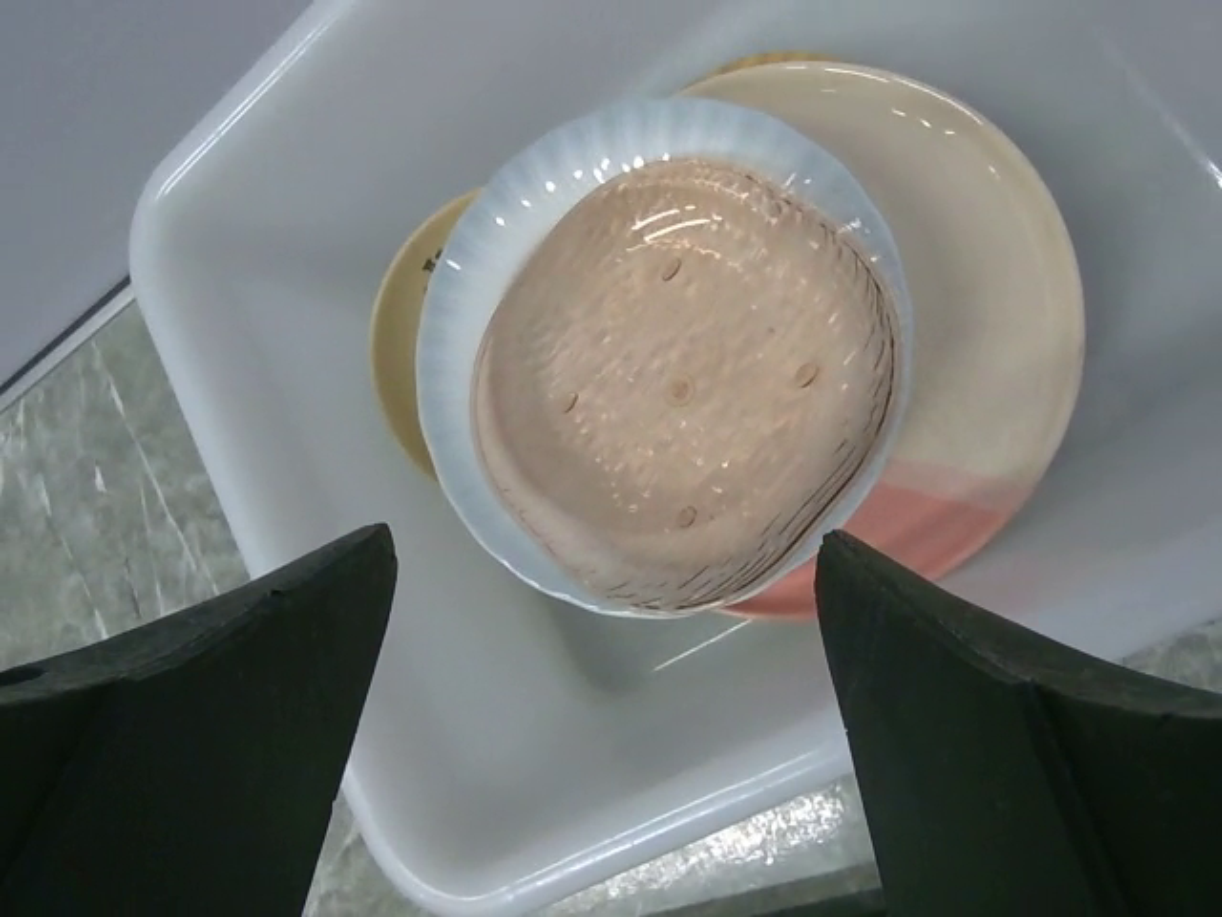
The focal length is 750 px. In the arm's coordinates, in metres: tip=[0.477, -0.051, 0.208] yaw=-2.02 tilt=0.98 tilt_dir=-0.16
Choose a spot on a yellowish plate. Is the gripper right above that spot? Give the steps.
Yellowish plate: pixel (401, 323)
Spot straight below the gripper: (732, 524)
Error right in the image ≈ -0.161 m
Error up in the image ≈ 0.085 m
Image right, in the arm's axes = (cos(yaw), sin(yaw)) = (cos(-2.02), sin(-2.02)) = (-0.434, -0.901)
Image up, in the arm's axes = (-sin(yaw), cos(yaw)) = (0.901, -0.434)
Move = error right × image right + error up × image up = -0.161 × (-0.434, -0.901) + 0.085 × (0.901, -0.434) = (0.146, 0.108) m
Target = tip + move = (0.477, -0.051) + (0.146, 0.108) = (0.623, 0.057) m
Distance to move = √(0.146² + 0.108²) = 0.182 m
Lined up (within 0.02 m)? 0.182 ≥ 0.02, so no
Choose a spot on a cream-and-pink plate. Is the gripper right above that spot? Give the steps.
Cream-and-pink plate: pixel (993, 287)
Spot straight below the gripper: (732, 524)
Error right in the image ≈ 0.080 m
Error up in the image ≈ 0.083 m
Image right, in the arm's axes = (cos(yaw), sin(yaw)) = (cos(-2.02), sin(-2.02)) = (-0.434, -0.901)
Image up, in the arm's axes = (-sin(yaw), cos(yaw)) = (0.901, -0.434)
Move = error right × image right + error up × image up = 0.080 × (-0.434, -0.901) + 0.083 × (0.901, -0.434) = (0.040, -0.108) m
Target = tip + move = (0.477, -0.051) + (0.040, -0.108) = (0.517, -0.159) m
Distance to move = √(0.040² + (-0.108)²) = 0.115 m
Lined up (within 0.02 m)? 0.115 ≥ 0.02, so no
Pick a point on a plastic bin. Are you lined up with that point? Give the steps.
Plastic bin: pixel (249, 211)
Spot straight below the gripper: (732, 524)
Error right in the image ≈ -0.207 m
Error up in the image ≈ 0.128 m
Image right, in the arm's axes = (cos(yaw), sin(yaw)) = (cos(-2.02), sin(-2.02)) = (-0.434, -0.901)
Image up, in the arm's axes = (-sin(yaw), cos(yaw)) = (0.901, -0.434)
Move = error right × image right + error up × image up = -0.207 × (-0.434, -0.901) + 0.128 × (0.901, -0.434) = (0.205, 0.131) m
Target = tip + move = (0.477, -0.051) + (0.205, 0.131) = (0.682, 0.080) m
Distance to move = √(0.205² + 0.131²) = 0.243 m
Lined up (within 0.02 m)? 0.243 ≥ 0.02, so no
